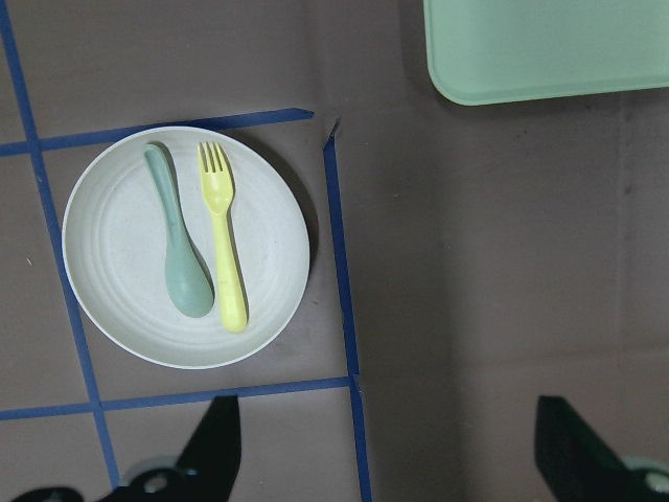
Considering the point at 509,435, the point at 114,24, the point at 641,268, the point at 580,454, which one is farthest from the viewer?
the point at 509,435

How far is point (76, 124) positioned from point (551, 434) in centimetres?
41.5

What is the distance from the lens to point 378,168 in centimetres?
40.8

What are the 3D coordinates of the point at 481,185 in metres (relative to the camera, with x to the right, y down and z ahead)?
(0.121, -0.055, 0.410)

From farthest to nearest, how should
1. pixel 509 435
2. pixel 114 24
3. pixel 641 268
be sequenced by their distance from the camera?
pixel 509 435, pixel 641 268, pixel 114 24

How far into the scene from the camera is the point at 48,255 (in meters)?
0.427

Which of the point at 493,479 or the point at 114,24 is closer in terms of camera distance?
the point at 114,24

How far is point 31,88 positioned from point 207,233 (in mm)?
183

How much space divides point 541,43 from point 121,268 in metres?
0.398

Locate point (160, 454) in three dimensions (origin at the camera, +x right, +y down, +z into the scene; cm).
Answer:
(-17.2, 19.7, 46.6)

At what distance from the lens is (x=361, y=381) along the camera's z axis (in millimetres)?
449

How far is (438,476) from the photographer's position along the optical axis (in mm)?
470

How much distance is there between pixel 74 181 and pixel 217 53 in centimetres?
16.4

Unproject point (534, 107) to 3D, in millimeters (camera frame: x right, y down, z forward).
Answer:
(161, -117, 397)

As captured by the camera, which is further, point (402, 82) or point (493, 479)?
point (493, 479)

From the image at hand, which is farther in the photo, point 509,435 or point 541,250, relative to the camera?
point 509,435

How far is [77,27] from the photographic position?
15.11 inches

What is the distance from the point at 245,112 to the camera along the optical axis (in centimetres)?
40.0

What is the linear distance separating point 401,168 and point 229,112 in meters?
0.151

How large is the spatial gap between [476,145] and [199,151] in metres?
0.228

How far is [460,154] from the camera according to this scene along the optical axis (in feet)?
1.329

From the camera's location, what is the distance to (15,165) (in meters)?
0.409

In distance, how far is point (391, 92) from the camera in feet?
1.295
